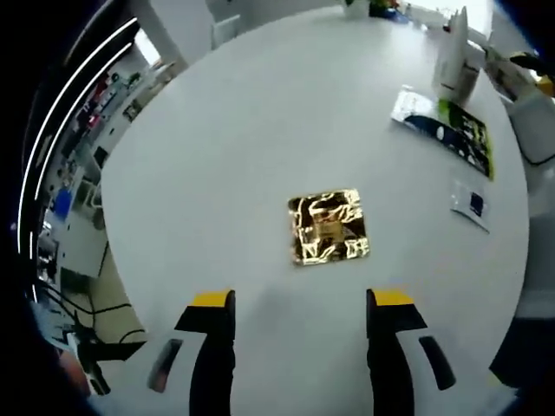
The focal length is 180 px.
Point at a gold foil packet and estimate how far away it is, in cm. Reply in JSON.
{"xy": [328, 220], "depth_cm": 15.6}
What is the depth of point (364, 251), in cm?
14.0
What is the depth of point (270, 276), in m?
0.149
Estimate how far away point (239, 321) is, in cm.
13.9
